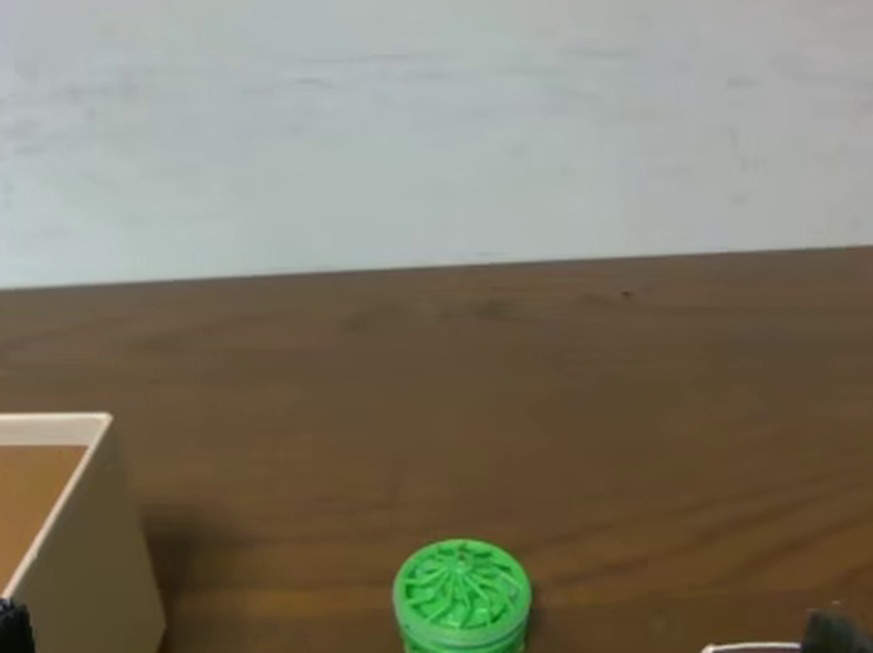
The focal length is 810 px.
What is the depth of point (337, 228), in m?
0.601
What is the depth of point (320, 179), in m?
0.581
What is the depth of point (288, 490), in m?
0.392
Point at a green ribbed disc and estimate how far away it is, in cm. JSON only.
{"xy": [463, 587], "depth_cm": 29.7}
